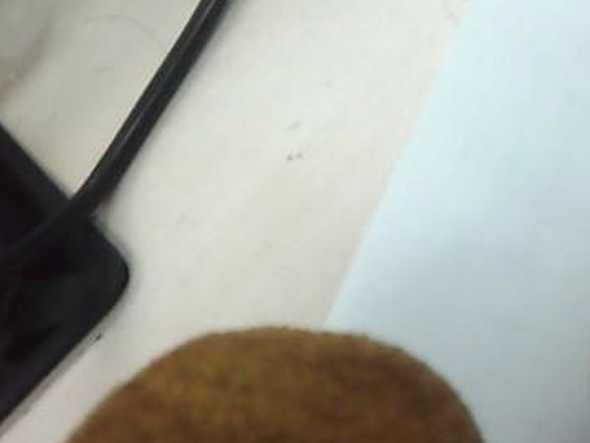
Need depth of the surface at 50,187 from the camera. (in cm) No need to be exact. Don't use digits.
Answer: twenty-two centimetres
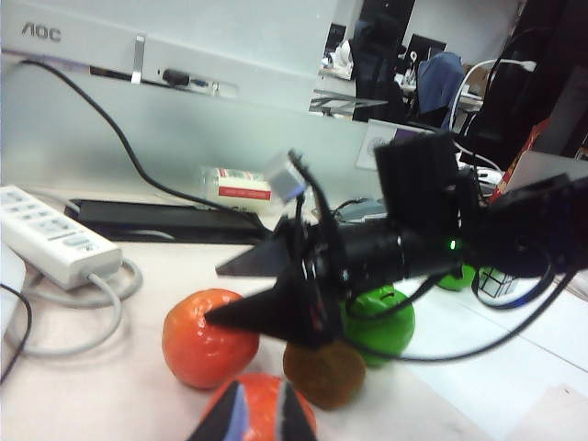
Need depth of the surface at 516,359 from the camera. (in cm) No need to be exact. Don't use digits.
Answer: forty-eight centimetres
